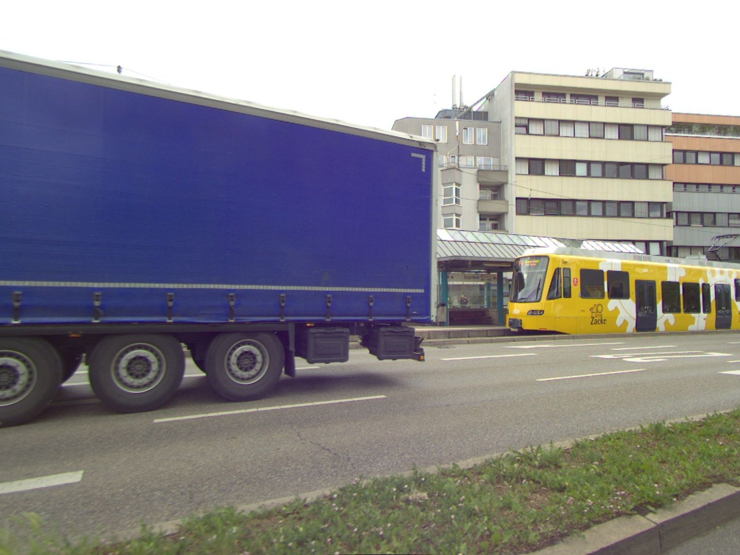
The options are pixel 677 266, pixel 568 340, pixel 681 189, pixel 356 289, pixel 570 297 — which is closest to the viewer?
pixel 356 289

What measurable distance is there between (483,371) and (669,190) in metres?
54.3

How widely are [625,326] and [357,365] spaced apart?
1555 cm

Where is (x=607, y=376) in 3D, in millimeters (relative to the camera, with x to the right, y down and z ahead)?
(4183, 1670, 7850)

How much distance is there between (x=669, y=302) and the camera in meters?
21.8

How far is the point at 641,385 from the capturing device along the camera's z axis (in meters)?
7.11

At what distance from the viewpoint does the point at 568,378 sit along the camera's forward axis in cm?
773

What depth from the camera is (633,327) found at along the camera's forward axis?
789 inches

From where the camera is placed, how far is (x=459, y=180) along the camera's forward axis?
781 cm

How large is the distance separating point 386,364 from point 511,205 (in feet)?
124

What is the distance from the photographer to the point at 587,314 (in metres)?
18.6

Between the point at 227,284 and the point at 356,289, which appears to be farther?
the point at 356,289

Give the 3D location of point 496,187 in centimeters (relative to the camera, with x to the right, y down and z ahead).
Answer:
(1300, -882, 4623)

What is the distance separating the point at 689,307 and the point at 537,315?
10.3 m

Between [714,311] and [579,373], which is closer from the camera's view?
[579,373]

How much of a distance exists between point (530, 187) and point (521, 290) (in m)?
28.3

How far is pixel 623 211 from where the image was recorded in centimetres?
5025

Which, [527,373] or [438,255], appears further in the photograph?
[527,373]

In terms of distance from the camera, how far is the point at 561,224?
44.5 metres

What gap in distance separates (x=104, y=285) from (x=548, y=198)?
4529 cm

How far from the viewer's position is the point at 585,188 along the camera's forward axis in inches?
1768

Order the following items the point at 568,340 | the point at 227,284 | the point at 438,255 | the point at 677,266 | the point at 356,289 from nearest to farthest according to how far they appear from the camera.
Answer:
1. the point at 227,284
2. the point at 356,289
3. the point at 438,255
4. the point at 568,340
5. the point at 677,266

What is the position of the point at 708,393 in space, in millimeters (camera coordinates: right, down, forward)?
(4934, 1620, 6459)
